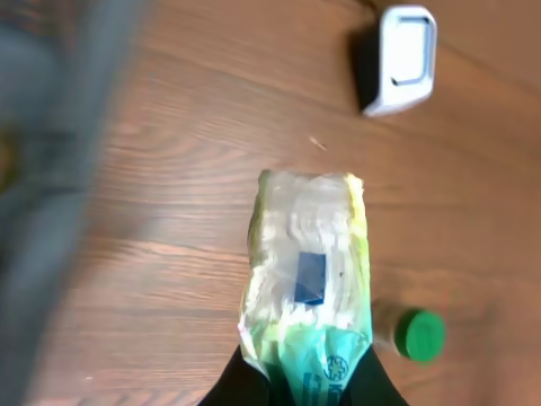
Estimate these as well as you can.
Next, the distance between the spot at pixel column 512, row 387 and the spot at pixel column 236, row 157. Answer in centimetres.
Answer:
66.1
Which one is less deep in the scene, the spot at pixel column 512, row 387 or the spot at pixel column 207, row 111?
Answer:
spot at pixel column 207, row 111
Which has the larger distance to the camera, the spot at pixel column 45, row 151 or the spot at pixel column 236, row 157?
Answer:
spot at pixel column 236, row 157
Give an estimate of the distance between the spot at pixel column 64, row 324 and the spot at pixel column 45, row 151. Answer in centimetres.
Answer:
17.2
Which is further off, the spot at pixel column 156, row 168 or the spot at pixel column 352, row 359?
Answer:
spot at pixel column 156, row 168
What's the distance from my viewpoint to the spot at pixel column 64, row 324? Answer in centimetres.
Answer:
37.5
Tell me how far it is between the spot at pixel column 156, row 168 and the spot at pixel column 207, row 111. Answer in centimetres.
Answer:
9.1
